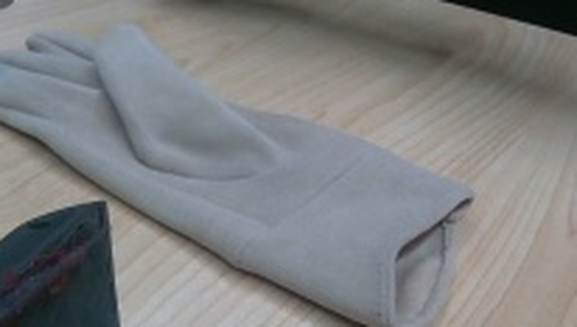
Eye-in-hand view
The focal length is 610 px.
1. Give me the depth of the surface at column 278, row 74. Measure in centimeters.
Around 34.0 cm
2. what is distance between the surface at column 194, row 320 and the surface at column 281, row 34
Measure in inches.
Around 9.9 in
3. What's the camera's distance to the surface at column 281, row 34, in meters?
Around 0.396 m
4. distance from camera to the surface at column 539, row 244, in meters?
Around 0.220 m
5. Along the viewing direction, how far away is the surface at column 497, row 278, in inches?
Around 8.0 in
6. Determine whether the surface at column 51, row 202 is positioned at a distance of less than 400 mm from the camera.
Yep
